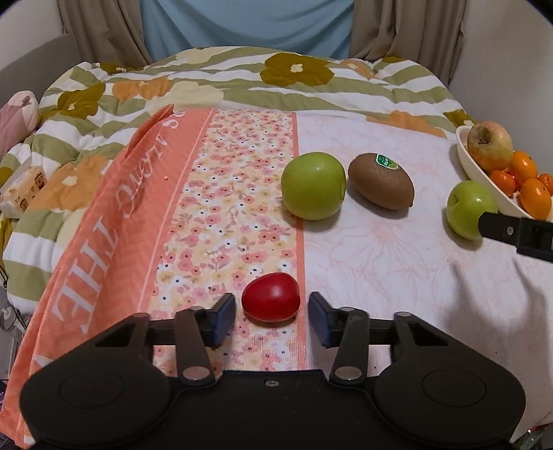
### If the kiwi at (x=379, y=178) and the small red fruit at (x=271, y=297) swapped places, would the kiwi at (x=379, y=178) end up farther right in the picture?
No.

### If pixels are streamed from the bottom row upward, does the kiwi at (x=379, y=178) arrive after the small red fruit at (x=271, y=297)?
Yes.

### As a shutter curtain closes across the frame starting from the left, which is hidden last, the kiwi at (x=379, y=178) or the small red fruit at (x=271, y=297)?
The kiwi.

